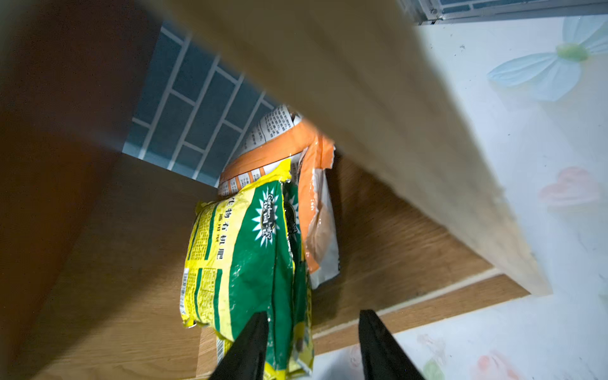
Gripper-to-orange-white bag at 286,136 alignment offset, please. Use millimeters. Needs 15 millimetres left and 56 millimetres up to point at the orange-white bag at 286,136.
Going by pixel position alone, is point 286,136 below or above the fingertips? In the photo, point 286,136 is above the fingertips.
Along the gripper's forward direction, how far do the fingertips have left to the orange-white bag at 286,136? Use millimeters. Still 86 millimetres.
